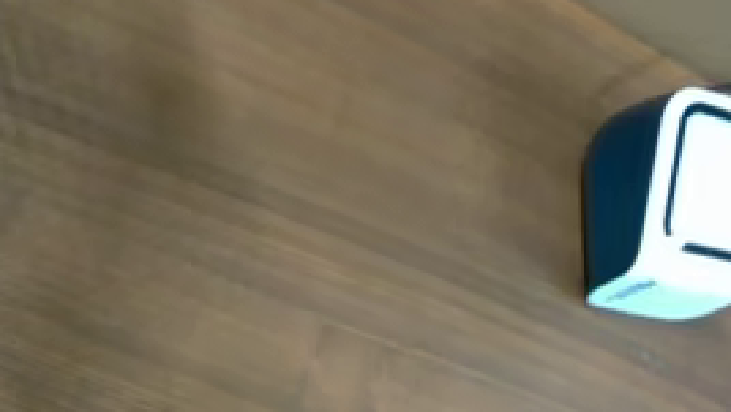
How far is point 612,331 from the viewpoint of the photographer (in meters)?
0.553

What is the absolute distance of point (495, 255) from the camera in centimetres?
52.7

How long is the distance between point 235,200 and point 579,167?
235 mm

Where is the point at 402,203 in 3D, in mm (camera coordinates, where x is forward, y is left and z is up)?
(506, -20, 2)

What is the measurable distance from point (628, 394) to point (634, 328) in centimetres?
4.0

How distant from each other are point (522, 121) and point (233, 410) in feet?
0.849

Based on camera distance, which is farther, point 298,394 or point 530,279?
point 530,279

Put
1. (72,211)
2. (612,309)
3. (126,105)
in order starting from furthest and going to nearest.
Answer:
(612,309), (126,105), (72,211)

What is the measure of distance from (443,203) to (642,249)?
11.0 cm

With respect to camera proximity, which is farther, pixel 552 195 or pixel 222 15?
pixel 552 195

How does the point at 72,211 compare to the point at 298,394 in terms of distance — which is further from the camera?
the point at 298,394

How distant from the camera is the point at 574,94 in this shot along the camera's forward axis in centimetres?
59.2

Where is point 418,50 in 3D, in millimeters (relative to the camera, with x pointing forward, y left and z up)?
(540, -31, 95)

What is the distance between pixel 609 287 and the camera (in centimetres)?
52.9

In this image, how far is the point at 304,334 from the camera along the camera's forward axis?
0.457 m

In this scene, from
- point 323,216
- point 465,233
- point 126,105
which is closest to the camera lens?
point 126,105

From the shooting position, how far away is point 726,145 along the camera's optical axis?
0.518 metres

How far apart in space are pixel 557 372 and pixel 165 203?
0.246 m

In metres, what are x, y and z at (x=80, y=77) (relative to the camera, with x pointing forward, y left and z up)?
(0.434, 0.144, 0.065)

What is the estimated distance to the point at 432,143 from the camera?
0.527 meters

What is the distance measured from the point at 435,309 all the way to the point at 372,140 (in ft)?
0.329

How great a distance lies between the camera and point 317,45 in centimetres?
50.6

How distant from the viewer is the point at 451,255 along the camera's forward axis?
1.681ft
